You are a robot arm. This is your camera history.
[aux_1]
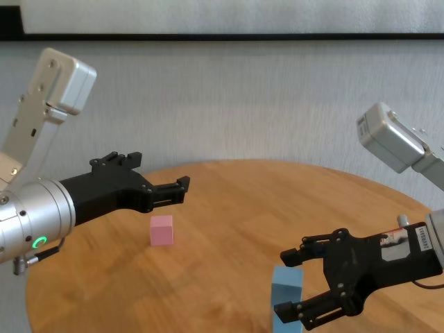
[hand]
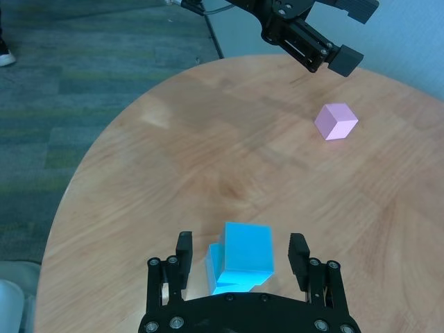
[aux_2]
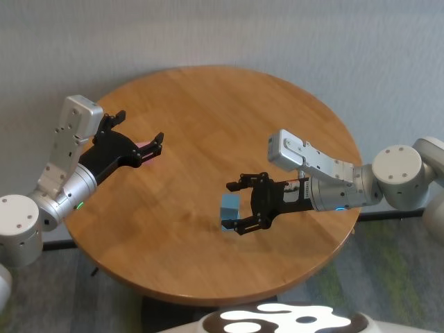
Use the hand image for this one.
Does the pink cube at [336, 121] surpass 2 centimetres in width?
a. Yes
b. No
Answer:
a.
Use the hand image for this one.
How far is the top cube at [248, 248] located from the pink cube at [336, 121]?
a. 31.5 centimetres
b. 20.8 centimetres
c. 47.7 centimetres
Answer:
b.
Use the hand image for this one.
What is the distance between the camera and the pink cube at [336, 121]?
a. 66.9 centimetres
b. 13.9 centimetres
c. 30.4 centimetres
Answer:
c.
